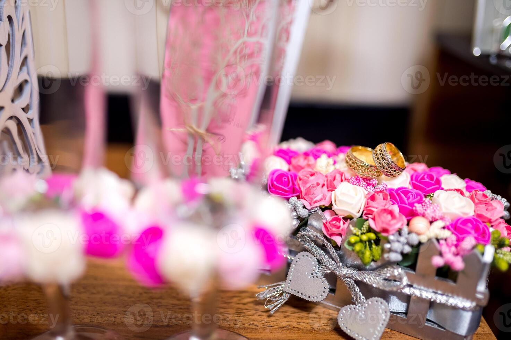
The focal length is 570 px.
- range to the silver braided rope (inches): 11.7
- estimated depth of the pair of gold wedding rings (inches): 12.8
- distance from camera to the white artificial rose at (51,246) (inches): 9.5
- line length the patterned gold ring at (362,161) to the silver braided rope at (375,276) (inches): 2.7
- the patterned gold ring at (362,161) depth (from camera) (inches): 12.9
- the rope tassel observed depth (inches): 12.8
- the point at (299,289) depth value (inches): 12.5
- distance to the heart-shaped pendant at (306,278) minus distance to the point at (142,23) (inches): 2.8
